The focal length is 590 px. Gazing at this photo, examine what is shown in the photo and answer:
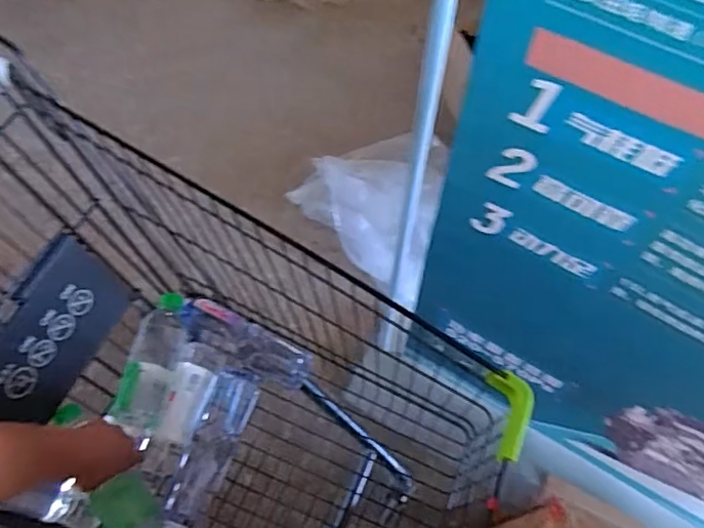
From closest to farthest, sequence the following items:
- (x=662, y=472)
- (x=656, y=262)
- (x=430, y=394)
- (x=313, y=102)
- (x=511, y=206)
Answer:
(x=656, y=262), (x=511, y=206), (x=430, y=394), (x=662, y=472), (x=313, y=102)

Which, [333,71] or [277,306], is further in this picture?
[333,71]

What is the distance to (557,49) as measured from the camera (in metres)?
0.51

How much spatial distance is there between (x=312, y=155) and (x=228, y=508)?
100.7 cm

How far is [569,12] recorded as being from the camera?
47.2cm

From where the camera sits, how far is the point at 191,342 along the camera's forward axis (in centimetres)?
90.2

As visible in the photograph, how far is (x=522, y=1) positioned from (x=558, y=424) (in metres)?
0.84

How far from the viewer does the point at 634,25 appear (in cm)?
44.8

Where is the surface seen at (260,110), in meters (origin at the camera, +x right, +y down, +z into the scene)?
(-0.265, -0.447, 1.725)

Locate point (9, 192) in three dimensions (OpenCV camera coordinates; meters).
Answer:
(-0.385, -0.081, 0.675)

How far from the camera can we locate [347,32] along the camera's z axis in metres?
1.84

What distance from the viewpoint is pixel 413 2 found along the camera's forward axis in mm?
1887

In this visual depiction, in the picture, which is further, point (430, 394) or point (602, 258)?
point (430, 394)

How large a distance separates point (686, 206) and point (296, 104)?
4.354 feet

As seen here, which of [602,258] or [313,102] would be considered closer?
[602,258]

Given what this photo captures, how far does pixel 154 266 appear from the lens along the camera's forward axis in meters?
0.90

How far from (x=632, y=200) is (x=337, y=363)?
1.491 feet

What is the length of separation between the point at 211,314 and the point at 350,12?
132.1 cm

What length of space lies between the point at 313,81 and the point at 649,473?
1327 mm

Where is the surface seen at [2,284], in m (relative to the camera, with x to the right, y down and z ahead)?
(-0.399, 0.023, 0.686)

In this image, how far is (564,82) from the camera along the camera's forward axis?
0.53 m

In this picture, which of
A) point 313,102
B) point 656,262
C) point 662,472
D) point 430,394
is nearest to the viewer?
point 656,262

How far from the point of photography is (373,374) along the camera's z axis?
0.83m
